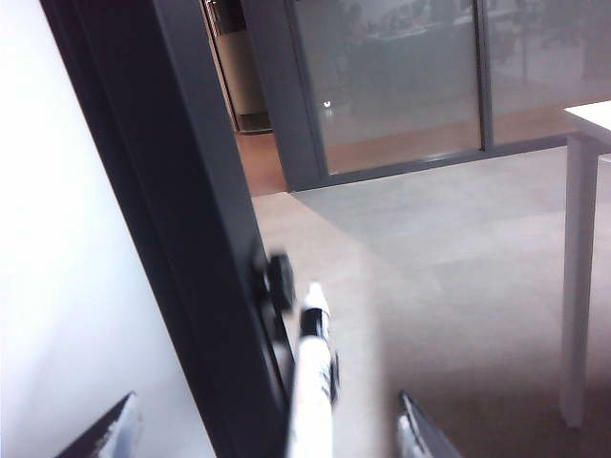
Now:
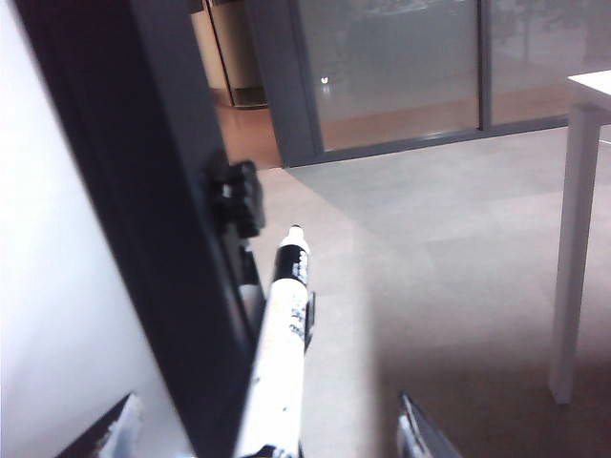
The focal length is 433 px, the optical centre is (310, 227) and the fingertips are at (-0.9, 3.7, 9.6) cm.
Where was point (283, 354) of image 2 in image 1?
[316, 415]
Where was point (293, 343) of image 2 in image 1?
[323, 405]
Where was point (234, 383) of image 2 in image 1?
[271, 432]
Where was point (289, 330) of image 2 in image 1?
[319, 392]
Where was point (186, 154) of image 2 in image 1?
[237, 253]
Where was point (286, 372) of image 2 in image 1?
[320, 431]
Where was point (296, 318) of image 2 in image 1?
[323, 379]
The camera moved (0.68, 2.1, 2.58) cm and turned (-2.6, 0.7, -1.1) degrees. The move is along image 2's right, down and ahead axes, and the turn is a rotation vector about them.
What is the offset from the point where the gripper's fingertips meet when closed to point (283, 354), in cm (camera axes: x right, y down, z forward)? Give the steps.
Match in image 1: (316, 415)
Lens distortion: small
Without the rotation = (316, 415) rotated by (2.6, -0.7, 1.1) degrees = (307, 392)
Disparity in y = 392 - 354 = 38 px
Pixels from centre = 392 - 227 = 165 px
Depth = (focal length * move down - pixels from centre * move ahead) / disparity = (433 * 2.1 - 165 * 2.58) / 38 = (909.3 - 425.7) / 38 = 483.6 / 38 = 12.7 cm
Right of the camera = (x - centre x) * depth / focal length = (283 - 310) * 12.7 / 433 = -0.8 cm
Down from the camera = (y - centre y) * depth / focal length = (354 - 227) * 12.7 / 433 = 3.7 cm
From the fingertips = (right, down, depth) - fingertips = (-0.8, 3.7, 12.7) - (-0.9, 3.7, 9.6) = (0.1, 0.0, 3.1) cm
Between the fingers? no
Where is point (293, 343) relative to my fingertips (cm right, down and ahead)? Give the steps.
Match in image 1: (323, 405)
Lens distortion: small
Without the rotation = (323, 405) rotated by (2.6, -0.7, 1.1) degrees = (314, 383)
Disparity in y = 383 - 343 = 40 px
Pixels from centre = 383 - 227 = 156 px
Depth = (focal length * move down - pixels from centre * move ahead) / disparity = (433 * 2.1 - 156 * 2.58) / 40 = (909.3 - 402.48) / 40 = 506.82 / 40 = 12.7 cm
Right of the camera = (x - centre x) * depth / focal length = (293 - 310) * 12.7 / 433 = -0.5 cm
Down from the camera = (y - centre y) * depth / focal length = (343 - 227) * 12.7 / 433 = 3.4 cm
From the fingertips = (right, down, depth) - fingertips = (-0.5, 3.4, 12.7) - (-0.9, 3.7, 9.6) = (0.4, -0.3, 3.1) cm
Between the fingers? no
